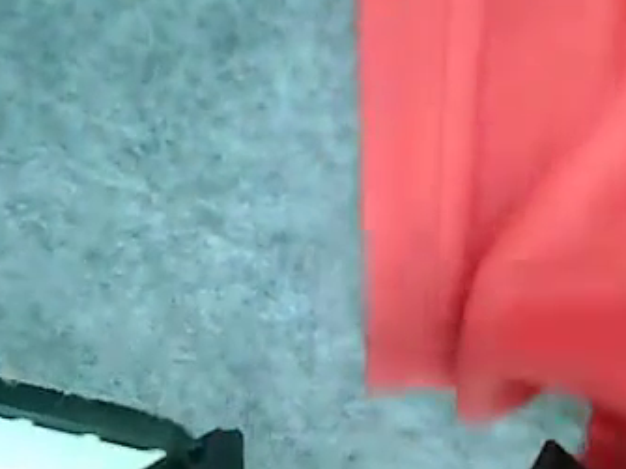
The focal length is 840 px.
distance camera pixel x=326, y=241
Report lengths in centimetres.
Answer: About 14.1 cm
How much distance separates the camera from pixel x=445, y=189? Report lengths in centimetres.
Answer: About 12.9 cm
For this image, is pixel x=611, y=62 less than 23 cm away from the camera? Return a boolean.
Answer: True
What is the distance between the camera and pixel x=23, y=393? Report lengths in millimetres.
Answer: About 183 mm
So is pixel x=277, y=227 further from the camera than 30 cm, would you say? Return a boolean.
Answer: False
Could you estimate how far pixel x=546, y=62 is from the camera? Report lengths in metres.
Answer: About 0.113 m
